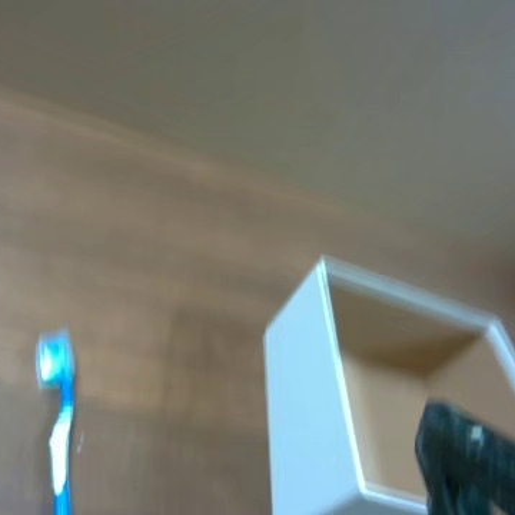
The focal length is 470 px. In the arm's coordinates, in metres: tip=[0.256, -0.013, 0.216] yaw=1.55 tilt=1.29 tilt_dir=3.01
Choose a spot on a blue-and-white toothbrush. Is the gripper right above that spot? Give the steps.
Blue-and-white toothbrush: pixel (55, 345)
Going straight down, the gripper lands: below the picture
Offset right in the picture ~ -0.030 m
Offset up in the picture ~ 0.162 m
Picture right, in the arm's axes = (cos(yaw), sin(yaw)) = (cos(1.55), sin(1.55)) = (0.021, 1.000)
Picture up, in the arm's axes = (-sin(yaw), cos(yaw)) = (-1.000, 0.021)
Move = offset right * picture right + offset up * picture up = -0.030 * (0.021, 1.000) + 0.162 * (-1.000, 0.021) = (-0.163, -0.027) m
Goal = tip + move = (0.256, -0.013) + (-0.163, -0.027) = (0.093, -0.040) m
Distance to move = sqrt((-0.163)**2 + (-0.027)**2) = 0.165 m
Lined up (within 0.02 m)? 0.165 >= 0.02, so no
